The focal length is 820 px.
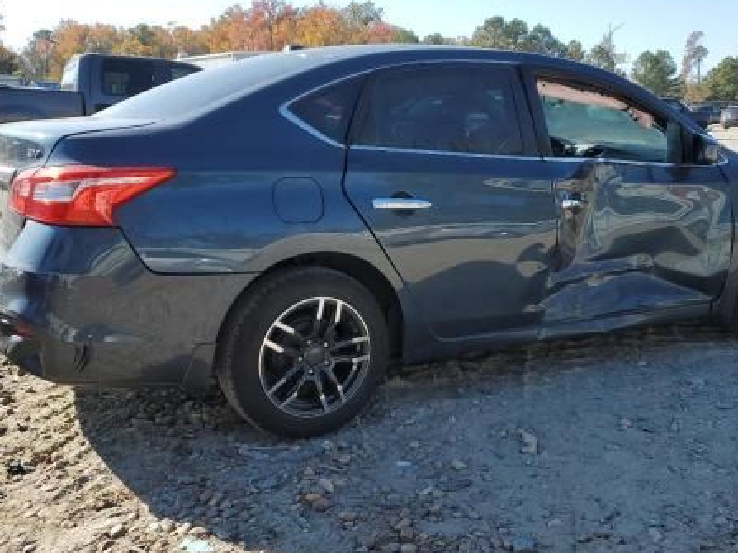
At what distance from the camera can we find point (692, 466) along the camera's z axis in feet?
11.0

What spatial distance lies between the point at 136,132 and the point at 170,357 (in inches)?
34.3

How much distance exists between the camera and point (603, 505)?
9.97ft

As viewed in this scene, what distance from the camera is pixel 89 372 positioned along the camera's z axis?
3.13m

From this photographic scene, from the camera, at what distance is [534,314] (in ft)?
13.1

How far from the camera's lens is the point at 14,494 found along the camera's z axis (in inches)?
125

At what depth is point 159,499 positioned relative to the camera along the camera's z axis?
3098 mm

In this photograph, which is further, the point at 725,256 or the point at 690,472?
the point at 725,256

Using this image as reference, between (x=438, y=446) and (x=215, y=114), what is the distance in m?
1.66

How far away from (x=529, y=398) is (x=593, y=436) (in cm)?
44

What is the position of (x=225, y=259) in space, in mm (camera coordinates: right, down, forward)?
(-554, -64, 3186)

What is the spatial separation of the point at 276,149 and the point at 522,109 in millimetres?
1342

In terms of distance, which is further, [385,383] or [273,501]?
[385,383]

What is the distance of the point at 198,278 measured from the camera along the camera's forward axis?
10.4 feet

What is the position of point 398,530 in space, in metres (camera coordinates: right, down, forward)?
(0.11, 0.89, 2.88)

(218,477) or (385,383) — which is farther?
(385,383)

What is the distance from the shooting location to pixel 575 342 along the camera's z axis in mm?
4778

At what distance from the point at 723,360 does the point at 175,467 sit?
3.05 m

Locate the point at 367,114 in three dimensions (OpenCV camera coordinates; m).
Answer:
(-0.01, -0.71, 3.59)

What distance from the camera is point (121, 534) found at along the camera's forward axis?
2877 millimetres

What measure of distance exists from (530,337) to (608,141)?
48.2 inches
